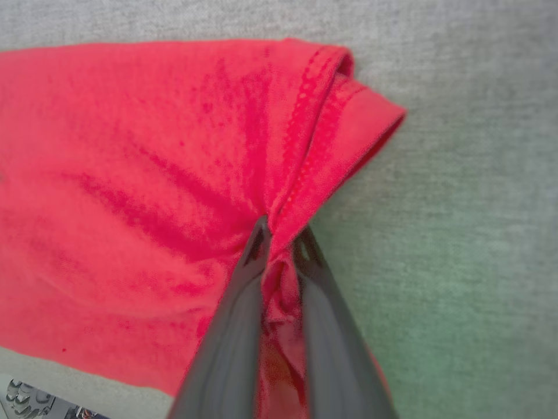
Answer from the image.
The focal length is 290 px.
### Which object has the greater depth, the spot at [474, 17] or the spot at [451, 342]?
spot at [451, 342]

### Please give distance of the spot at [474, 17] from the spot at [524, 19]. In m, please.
0.01

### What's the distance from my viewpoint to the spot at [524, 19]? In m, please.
0.06

